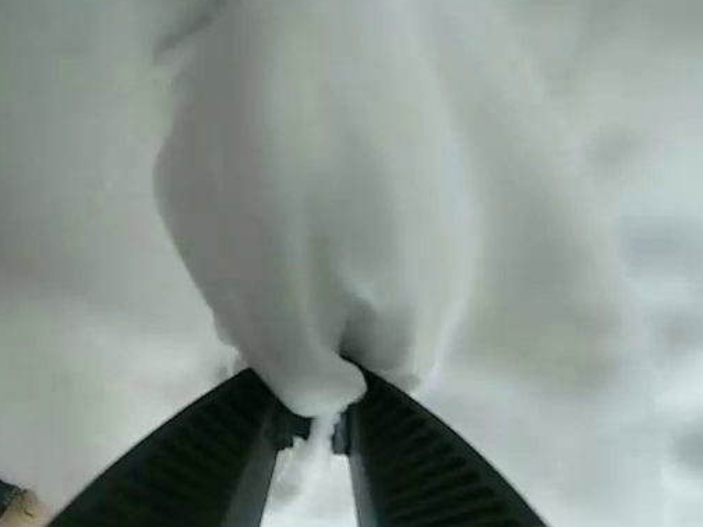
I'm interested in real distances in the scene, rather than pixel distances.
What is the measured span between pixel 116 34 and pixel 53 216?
35mm

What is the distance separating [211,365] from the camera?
116 millimetres

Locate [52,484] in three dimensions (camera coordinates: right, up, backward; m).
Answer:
(-0.073, -0.054, -0.152)

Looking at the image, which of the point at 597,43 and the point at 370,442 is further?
the point at 370,442

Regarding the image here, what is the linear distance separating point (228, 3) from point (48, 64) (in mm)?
29

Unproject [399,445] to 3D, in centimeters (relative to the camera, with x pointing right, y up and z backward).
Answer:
(0.8, -2.9, -10.1)

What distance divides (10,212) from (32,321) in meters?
0.025

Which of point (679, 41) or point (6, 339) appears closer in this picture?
point (679, 41)

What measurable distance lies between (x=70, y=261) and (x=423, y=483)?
0.071 m

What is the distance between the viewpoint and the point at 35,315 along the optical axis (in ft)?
0.392

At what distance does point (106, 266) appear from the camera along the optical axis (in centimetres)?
10.9

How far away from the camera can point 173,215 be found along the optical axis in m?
0.101

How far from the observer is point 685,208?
8.8 centimetres

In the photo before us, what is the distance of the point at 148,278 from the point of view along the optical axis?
10.9 centimetres

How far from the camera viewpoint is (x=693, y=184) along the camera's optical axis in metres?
0.085

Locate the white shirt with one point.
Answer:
[317, 195]

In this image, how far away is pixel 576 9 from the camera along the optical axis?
79mm
